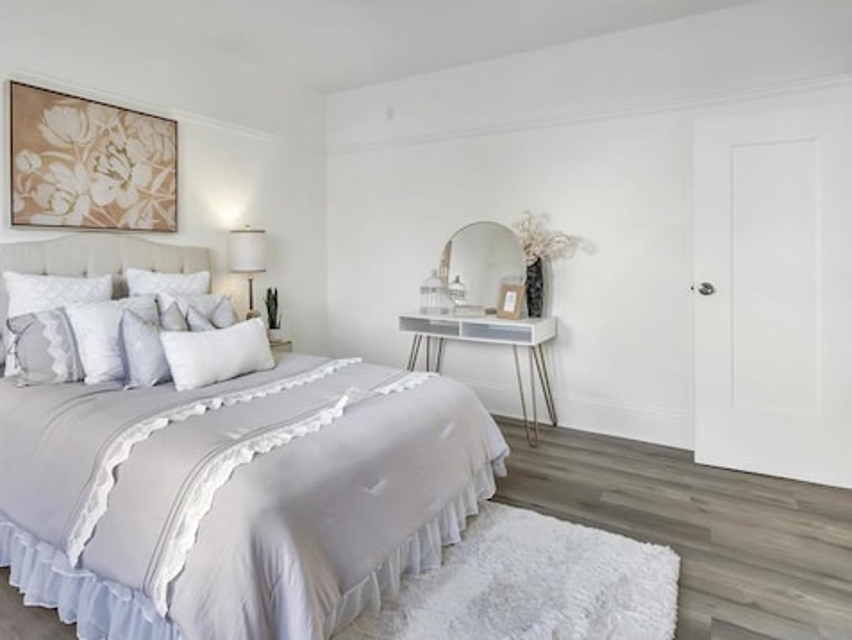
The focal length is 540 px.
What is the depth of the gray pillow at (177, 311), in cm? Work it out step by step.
Edge pixels: (175, 296), (175, 330)
Real span: about 17.3 cm
Apparent span = 330 - 296 = 34 px
Depth = focal length * real span / apparent span = 540 * 17.3 / 34 = 274.8 cm
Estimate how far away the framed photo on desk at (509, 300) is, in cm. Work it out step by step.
Edge pixels: (511, 281), (511, 319)
Real span: about 26.4 cm
Apparent span = 319 - 281 = 38 px
Depth = focal length * real span / apparent span = 540 * 26.4 / 38 = 375.2 cm
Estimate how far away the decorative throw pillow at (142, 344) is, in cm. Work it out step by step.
Edge pixels: (129, 310), (140, 388)
Real span: about 34.5 cm
Apparent span = sqrt((140 - 129)^2 + (388 - 310)^2) = 79 px
Depth = focal length * real span / apparent span = 540 * 34.5 / 79 = 235.8 cm
